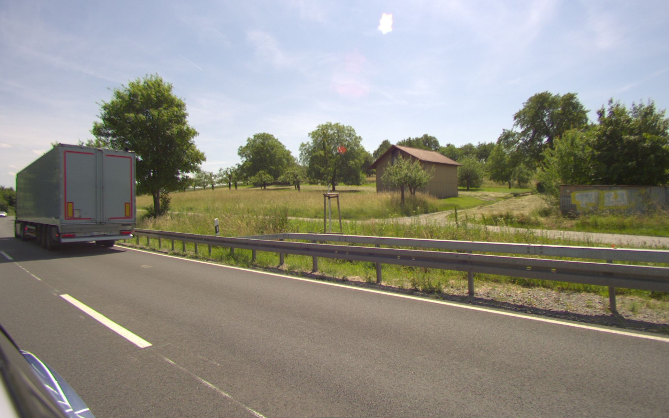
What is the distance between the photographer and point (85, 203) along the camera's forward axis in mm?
11664

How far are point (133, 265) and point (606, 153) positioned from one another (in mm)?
21068

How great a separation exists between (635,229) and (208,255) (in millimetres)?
16348

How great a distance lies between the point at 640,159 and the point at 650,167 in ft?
3.30

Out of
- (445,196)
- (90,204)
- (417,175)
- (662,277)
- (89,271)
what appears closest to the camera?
(662,277)

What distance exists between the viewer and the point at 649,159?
1597 cm

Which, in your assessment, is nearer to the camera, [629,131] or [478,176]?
[629,131]

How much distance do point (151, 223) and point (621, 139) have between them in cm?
2254

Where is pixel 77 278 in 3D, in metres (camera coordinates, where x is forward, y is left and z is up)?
(8.26, 5.97, -1.64)

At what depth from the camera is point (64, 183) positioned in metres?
12.0

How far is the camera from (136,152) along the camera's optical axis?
42.4ft

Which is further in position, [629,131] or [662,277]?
[629,131]

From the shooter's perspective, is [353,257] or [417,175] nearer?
[353,257]

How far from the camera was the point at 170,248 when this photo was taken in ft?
49.1

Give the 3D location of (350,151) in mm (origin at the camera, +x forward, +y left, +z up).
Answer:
(62194, -3845, 9860)

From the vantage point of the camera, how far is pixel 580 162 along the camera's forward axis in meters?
18.1

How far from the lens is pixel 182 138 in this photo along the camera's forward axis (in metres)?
26.0

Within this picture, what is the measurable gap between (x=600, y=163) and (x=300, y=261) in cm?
1755

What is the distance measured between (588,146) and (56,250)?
81.9ft

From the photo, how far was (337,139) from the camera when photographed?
63.6 meters

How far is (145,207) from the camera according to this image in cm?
1325

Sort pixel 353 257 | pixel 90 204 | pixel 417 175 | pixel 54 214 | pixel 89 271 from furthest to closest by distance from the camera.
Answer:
pixel 417 175, pixel 90 204, pixel 54 214, pixel 89 271, pixel 353 257

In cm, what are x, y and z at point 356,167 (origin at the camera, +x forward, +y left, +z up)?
(6089, -482, 695)
